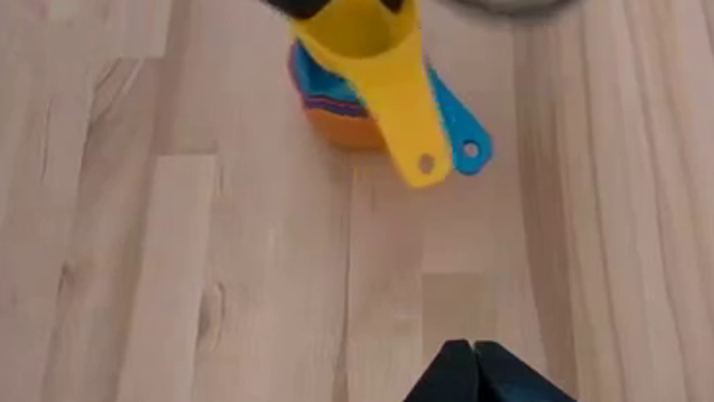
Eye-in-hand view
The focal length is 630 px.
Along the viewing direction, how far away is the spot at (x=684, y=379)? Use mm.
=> 347 mm
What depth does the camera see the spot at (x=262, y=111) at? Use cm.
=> 44.9 cm
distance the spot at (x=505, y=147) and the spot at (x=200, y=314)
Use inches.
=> 8.9 in
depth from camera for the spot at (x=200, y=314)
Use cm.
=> 39.5 cm
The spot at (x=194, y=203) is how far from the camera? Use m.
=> 0.426 m
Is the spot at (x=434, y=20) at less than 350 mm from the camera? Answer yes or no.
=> no
